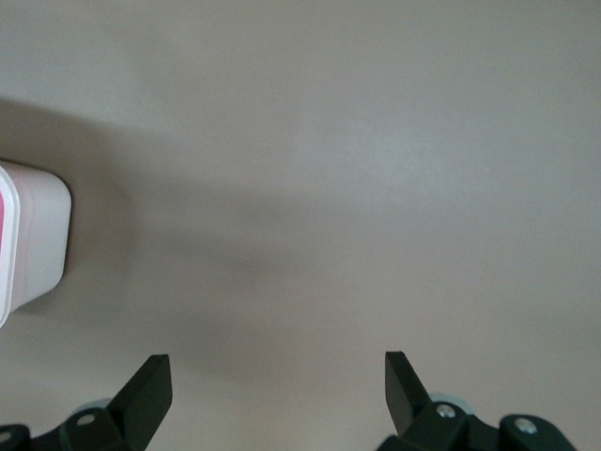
In the gripper's own frame, the white lid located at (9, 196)'s up/down displacement from the approach line is 6.5 cm up.
Along the gripper's pointing direction, the white lid lies ahead of the fingertips by 27.4 cm.
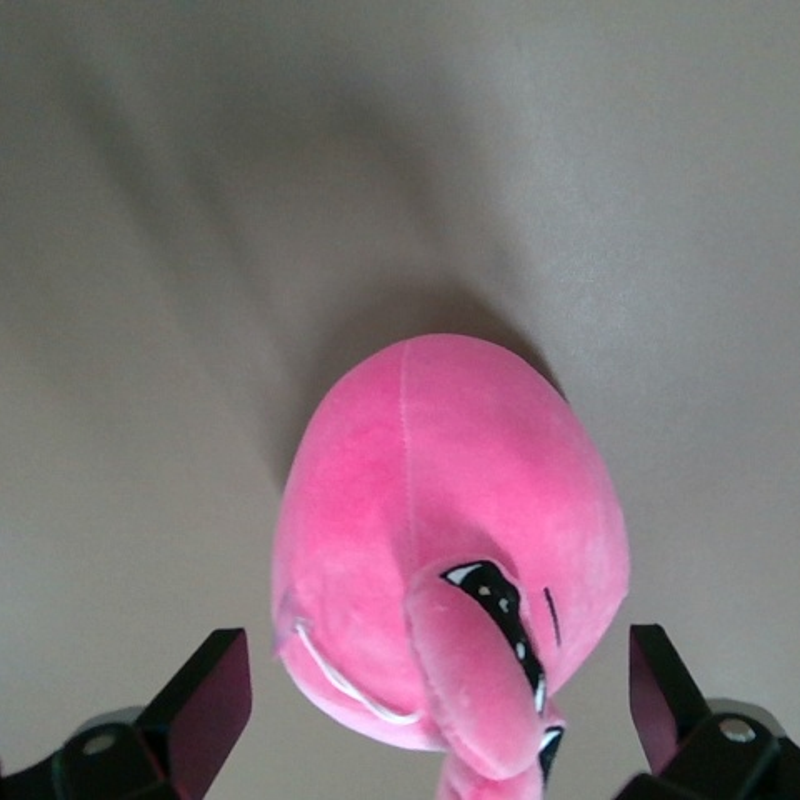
Along the gripper's pointing direction, the black eye marking located at (480, 579) lies ahead of the fingertips by 4.0 cm.
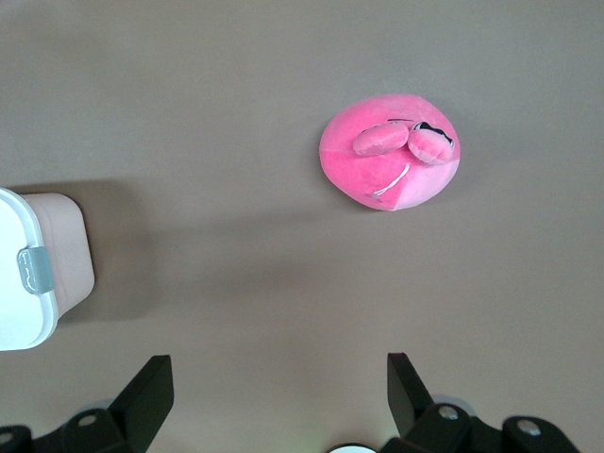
Along the gripper's pointing direction, the black eye marking located at (422, 125) lies ahead of the fingertips by 27.4 cm.
